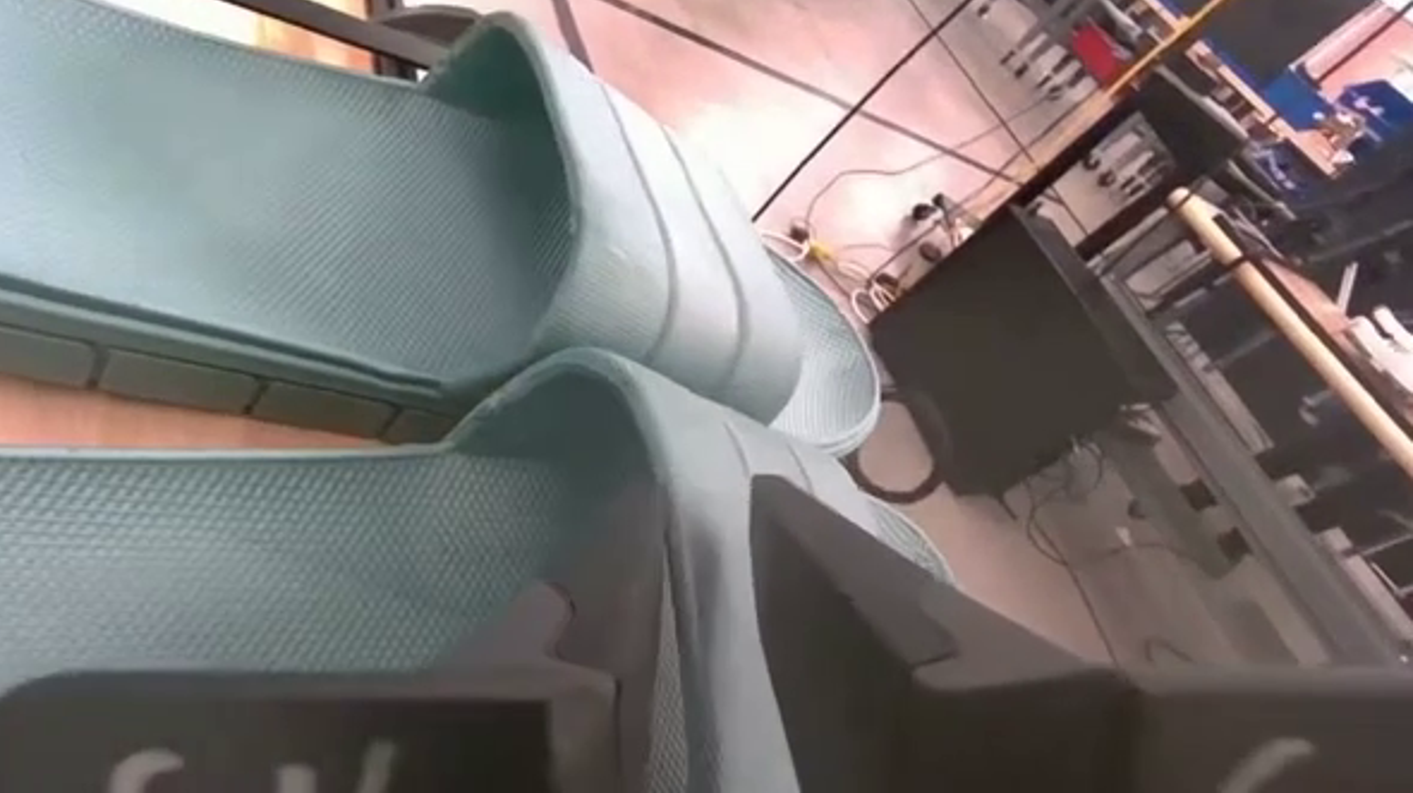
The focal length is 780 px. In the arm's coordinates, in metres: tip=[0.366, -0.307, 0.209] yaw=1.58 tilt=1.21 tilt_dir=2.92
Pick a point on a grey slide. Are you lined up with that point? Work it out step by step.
Grey slide: pixel (80, 561)
Where the gripper would land, going straight down: (702, 509)
Gap right in the picture ≈ -0.073 m
Gap up in the picture ≈ -0.009 m
Picture right, in the arm's axes = (cos(yaw), sin(yaw)) = (cos(1.58), sin(1.58)) = (-0.009, 1.000)
Picture up, in the arm's axes = (-sin(yaw), cos(yaw)) = (-1.000, -0.009)
Move = gap right * picture right + gap up * picture up = -0.073 * (-0.009, 1.000) + (-0.009) * (-1.000, -0.009) = (0.010, -0.073) m
Target = tip + move = (0.366, -0.307) + (0.010, -0.073) = (0.376, -0.380) m
Distance to move = sqrt(0.010^2 + (-0.073)^2) = 0.074 m
Lined up (within 0.02 m)? 0.074 >= 0.02, so no
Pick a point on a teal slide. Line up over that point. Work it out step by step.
Teal slide: pixel (211, 226)
Where the gripper would land, going straight down: (702, 509)
Gap right in the picture ≈ -0.082 m
Gap up in the picture ≈ 0.059 m
Picture right, in the arm's axes = (cos(yaw), sin(yaw)) = (cos(1.58), sin(1.58)) = (-0.009, 1.000)
Picture up, in the arm's axes = (-sin(yaw), cos(yaw)) = (-1.000, -0.009)
Move = gap right * picture right + gap up * picture up = -0.082 * (-0.009, 1.000) + 0.059 * (-1.000, -0.009) = (-0.058, -0.083) m
Target = tip + move = (0.366, -0.307) + (-0.058, -0.083) = (0.308, -0.390) m
Distance to move = sqrt((-0.058)^2 + (-0.083)^2) = 0.101 m
Lined up before moving (within 0.02 m)? 0.101 >= 0.02, so no
